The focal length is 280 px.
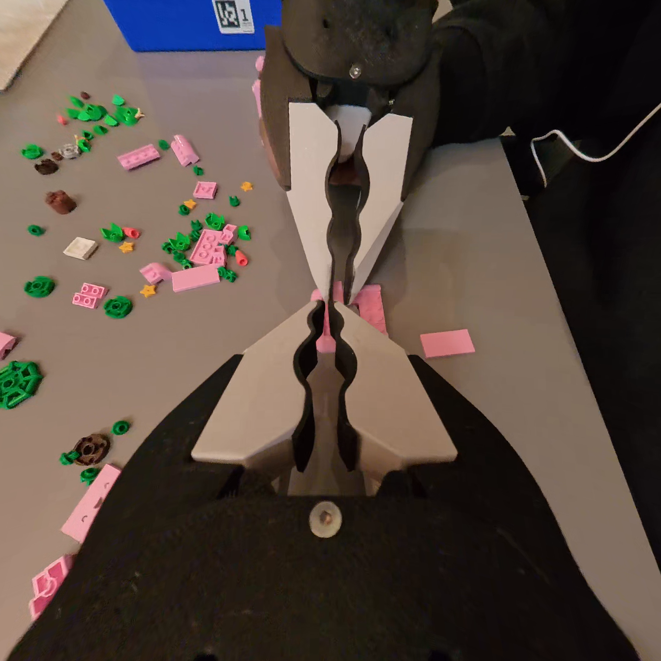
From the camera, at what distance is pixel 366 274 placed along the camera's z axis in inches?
6.50

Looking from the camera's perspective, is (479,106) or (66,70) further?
(66,70)

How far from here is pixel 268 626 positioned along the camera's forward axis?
0.128 ft

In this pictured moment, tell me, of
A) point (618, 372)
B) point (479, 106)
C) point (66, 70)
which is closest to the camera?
point (618, 372)

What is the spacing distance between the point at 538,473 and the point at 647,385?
7.3cm

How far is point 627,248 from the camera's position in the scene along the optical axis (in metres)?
0.161

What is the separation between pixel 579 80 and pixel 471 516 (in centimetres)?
35.2

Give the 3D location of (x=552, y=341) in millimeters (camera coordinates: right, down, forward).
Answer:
(146, 7, 183)

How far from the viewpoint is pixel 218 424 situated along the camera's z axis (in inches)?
2.83

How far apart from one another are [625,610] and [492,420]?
9.2cm

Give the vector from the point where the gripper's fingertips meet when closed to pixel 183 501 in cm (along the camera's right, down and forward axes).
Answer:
(-3.0, 4.9, -9.6)

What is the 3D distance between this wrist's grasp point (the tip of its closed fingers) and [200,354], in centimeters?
9.2

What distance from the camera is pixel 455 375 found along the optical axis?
0.173 metres

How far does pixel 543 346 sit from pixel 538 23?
0.826 feet

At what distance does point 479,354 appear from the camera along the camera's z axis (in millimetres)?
179

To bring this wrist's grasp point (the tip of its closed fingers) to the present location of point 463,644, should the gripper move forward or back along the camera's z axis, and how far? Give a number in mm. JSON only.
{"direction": "back", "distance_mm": 115}

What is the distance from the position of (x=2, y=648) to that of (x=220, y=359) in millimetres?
150

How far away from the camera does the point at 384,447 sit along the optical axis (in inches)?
2.63

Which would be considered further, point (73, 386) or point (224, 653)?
point (73, 386)

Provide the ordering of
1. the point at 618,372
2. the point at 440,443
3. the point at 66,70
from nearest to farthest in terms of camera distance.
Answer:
the point at 440,443 → the point at 618,372 → the point at 66,70

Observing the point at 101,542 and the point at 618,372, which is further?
the point at 618,372

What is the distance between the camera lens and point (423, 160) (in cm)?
26.0

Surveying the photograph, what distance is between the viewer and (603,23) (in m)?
0.206

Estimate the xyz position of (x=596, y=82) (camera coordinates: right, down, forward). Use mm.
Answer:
(213, -199, 223)

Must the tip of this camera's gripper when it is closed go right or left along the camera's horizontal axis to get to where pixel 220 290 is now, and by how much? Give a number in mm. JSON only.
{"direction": "left", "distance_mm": 78}

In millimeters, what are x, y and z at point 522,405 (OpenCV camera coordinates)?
(115, 45, 166)

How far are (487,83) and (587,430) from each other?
26.9cm
